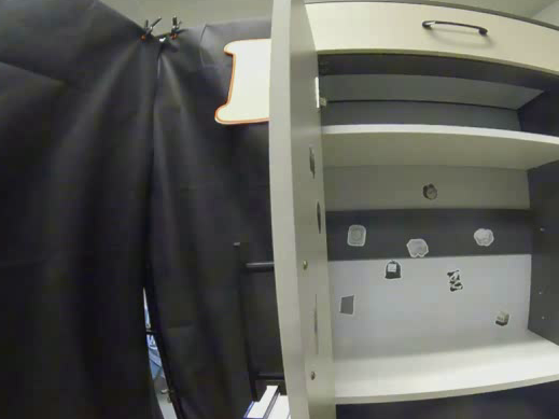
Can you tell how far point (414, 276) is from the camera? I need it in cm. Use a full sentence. By my estimate, point (414, 276) is 69.2 cm from the camera.
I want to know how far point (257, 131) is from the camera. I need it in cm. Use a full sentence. The depth at point (257, 131) is 84.0 cm.
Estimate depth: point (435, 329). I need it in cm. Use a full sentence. In camera coordinates, point (435, 329) has a depth of 66.5 cm.
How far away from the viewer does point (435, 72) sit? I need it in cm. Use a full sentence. The estimated depth of point (435, 72) from the camera is 54.6 cm.
